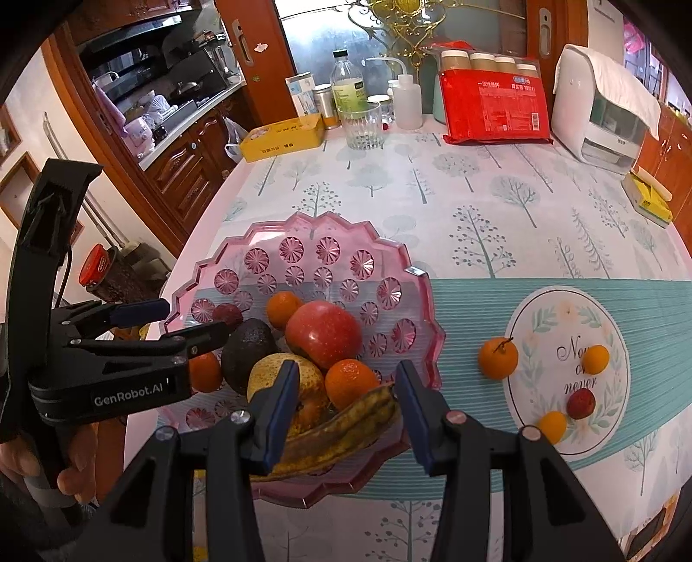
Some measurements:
Prompt: Find the distance between the spot at pixel (171, 260) and the camera.
Options: 248.2 centimetres | 115.7 centimetres | 532.5 centimetres
Response: 115.7 centimetres

Prompt: I'd like the distance from the camera to the spot at pixel (183, 210).
Options: 69.0 centimetres | 41.2 centimetres | 115.5 centimetres | 24.6 centimetres
Response: 115.5 centimetres

Prompt: So how far away from us is the spot at pixel (339, 184) in this picture?
Options: 40.6 centimetres | 92.1 centimetres | 61.2 centimetres
Response: 40.6 centimetres

Prompt: Please report the distance between the lens and the spot at pixel (132, 276).
Options: 191.2 centimetres | 24.3 centimetres | 96.2 centimetres | 48.4 centimetres
Response: 96.2 centimetres

Prompt: Does the gap between the lens and the spot at pixel (232, 211) exceed 90 centimetres?
Options: Yes | No
Response: No

Prompt: Less than 9 centimetres from the camera: is that where the spot at pixel (535, 351) is?
Options: Yes | No
Response: No

Prompt: How far is the spot at pixel (171, 260) from the spot at pixel (232, 211)?
Options: 177.4 centimetres | 102.0 centimetres | 58.7 centimetres
Response: 102.0 centimetres

